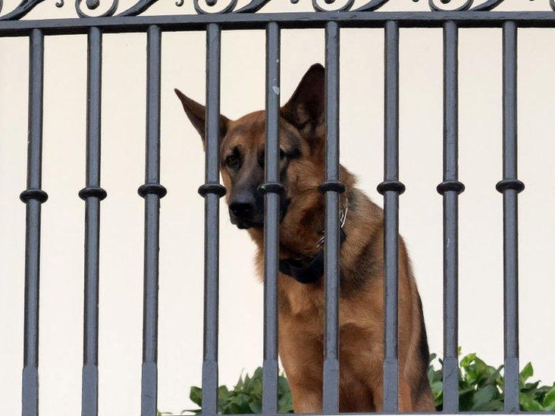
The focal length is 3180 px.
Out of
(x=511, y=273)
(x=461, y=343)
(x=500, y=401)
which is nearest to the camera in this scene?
(x=511, y=273)

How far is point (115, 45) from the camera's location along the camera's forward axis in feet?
45.6

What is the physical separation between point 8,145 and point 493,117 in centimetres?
210

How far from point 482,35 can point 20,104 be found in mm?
2045

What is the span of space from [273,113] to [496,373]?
280cm

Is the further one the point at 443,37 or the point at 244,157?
the point at 244,157

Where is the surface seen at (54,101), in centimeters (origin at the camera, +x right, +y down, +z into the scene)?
(-96, -45, 1363)

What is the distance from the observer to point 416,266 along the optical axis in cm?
1352

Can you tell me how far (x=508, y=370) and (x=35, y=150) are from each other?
1.33 meters

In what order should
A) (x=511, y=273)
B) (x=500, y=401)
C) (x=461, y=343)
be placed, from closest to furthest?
(x=511, y=273) → (x=500, y=401) → (x=461, y=343)

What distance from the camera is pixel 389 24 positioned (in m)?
7.90

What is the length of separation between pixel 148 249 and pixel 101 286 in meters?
5.61

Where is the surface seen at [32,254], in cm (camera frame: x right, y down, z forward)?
(-61, 12, 791)

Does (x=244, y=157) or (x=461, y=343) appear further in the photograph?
(x=461, y=343)

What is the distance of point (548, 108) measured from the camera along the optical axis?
13.6 m

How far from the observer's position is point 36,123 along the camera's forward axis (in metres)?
7.99

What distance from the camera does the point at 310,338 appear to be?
10.5 m

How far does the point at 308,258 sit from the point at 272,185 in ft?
8.96

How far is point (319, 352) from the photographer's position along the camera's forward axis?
34.3 ft

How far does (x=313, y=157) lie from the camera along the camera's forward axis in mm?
10533

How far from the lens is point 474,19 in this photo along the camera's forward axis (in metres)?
7.86

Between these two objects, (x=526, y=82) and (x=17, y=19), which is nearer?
(x=17, y=19)

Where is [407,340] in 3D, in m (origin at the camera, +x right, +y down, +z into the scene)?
(0.42, 0.43, 10.32)
